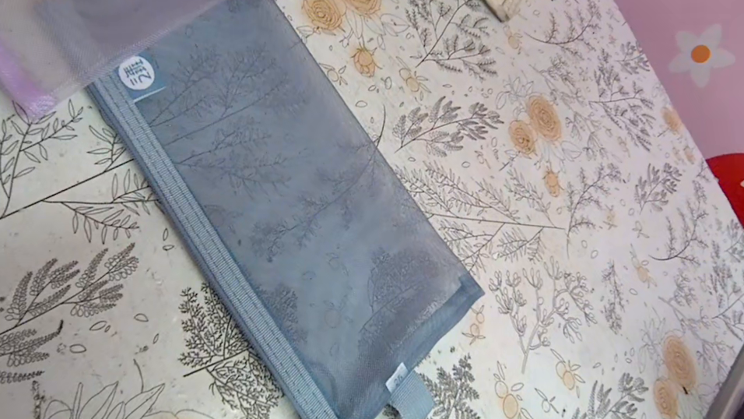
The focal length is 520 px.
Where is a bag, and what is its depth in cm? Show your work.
Location: (344, 287)
Edge pixels: (182, 28), (425, 414)
Apparent size = √((425 - 182)² + (414 - 28)²) = 456 px
Actual size ≈ 21.6 cm
Depth = focal length · actual size / apparent size = 520 · 21.6 / 456 = 24.6 cm
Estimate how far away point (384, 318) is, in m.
0.268
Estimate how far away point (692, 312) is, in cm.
42.0
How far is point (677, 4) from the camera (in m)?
0.557
